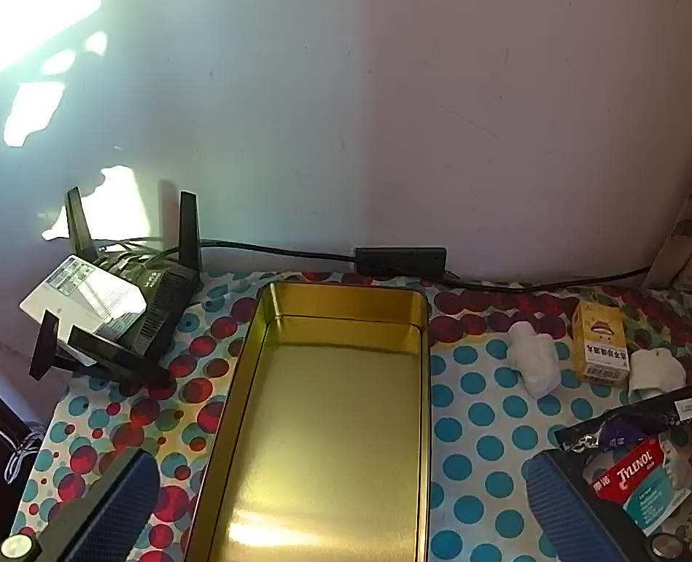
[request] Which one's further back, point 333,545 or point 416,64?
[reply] point 416,64
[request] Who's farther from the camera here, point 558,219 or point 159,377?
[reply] point 558,219
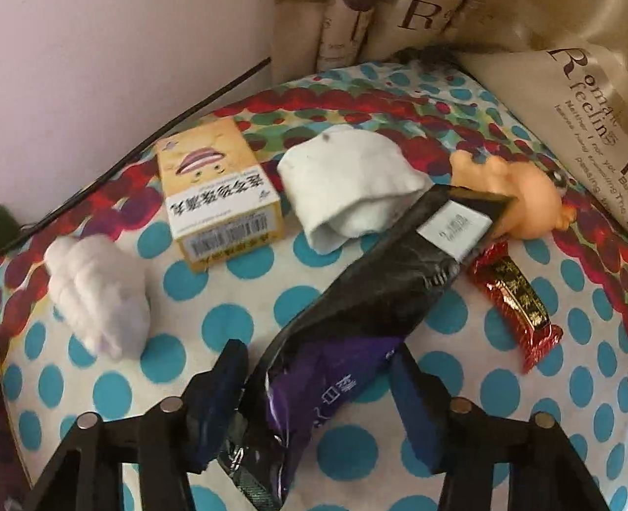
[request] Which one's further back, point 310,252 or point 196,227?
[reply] point 310,252
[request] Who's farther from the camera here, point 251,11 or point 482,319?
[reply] point 251,11
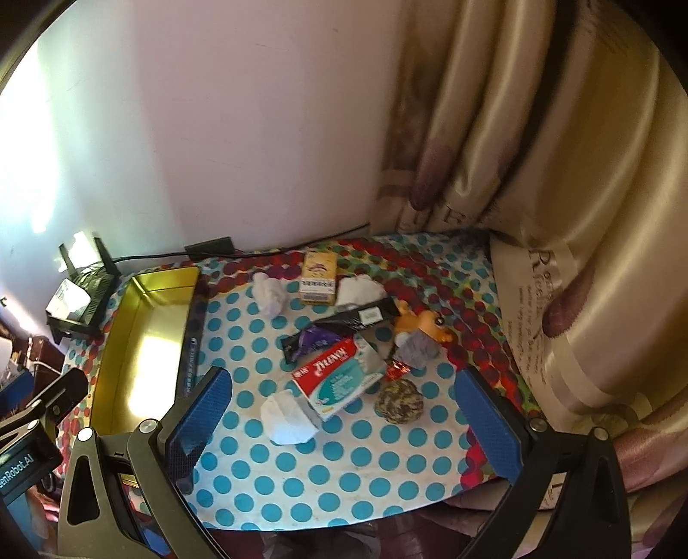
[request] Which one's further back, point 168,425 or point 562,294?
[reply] point 562,294
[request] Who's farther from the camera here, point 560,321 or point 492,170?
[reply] point 492,170
